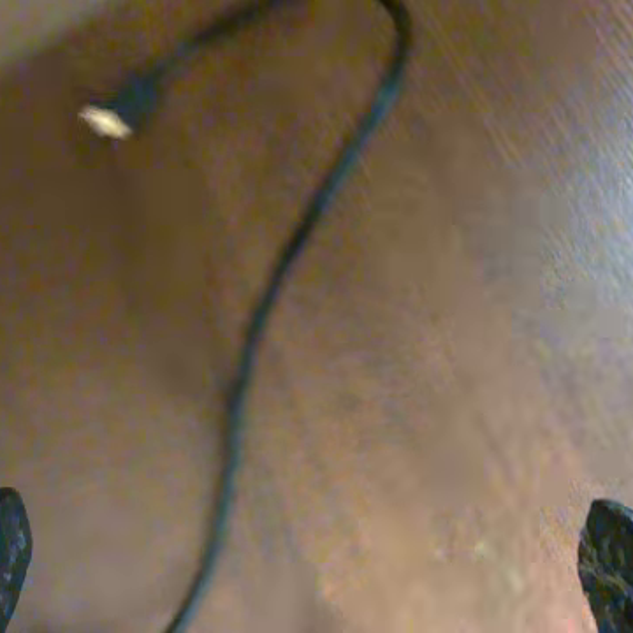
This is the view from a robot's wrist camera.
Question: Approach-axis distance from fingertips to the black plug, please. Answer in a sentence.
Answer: It's 17.7 cm.

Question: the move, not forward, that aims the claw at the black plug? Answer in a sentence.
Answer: Adjust 8.3 cm to the left and 4.8 cm up.

